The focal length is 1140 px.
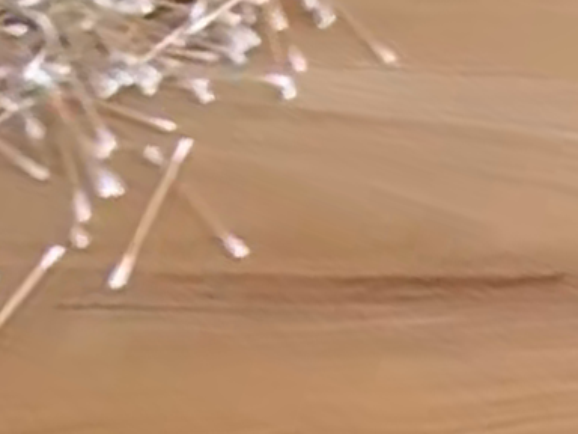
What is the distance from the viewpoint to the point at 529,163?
18.61 inches

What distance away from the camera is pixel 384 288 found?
44.7cm

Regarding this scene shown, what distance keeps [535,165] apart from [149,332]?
0.170 m

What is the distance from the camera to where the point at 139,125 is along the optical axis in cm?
49.8

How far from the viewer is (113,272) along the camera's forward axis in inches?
18.21

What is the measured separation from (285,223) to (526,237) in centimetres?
9.7

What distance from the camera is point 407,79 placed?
499 mm

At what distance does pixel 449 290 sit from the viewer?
0.442 m

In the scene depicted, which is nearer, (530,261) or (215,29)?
(530,261)

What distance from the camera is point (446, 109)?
493mm

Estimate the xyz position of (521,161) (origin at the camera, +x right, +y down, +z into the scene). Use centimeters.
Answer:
(9.8, -2.3, 47.5)

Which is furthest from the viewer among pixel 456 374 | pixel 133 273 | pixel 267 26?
pixel 267 26

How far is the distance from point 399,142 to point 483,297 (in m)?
0.084

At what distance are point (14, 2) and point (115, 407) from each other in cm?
19.4

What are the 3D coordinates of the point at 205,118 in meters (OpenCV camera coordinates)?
(-0.036, -0.042, 0.497)

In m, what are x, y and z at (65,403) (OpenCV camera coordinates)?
(-0.083, 0.069, 0.442)

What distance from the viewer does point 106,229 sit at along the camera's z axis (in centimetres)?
47.4

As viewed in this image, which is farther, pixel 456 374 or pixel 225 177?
pixel 225 177

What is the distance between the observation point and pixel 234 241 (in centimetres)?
46.1

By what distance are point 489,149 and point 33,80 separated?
19.8cm

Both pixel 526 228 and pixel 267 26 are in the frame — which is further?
pixel 267 26

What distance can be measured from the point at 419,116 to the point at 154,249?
0.411 ft

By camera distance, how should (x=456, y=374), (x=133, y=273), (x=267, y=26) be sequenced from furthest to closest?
1. (x=267, y=26)
2. (x=133, y=273)
3. (x=456, y=374)
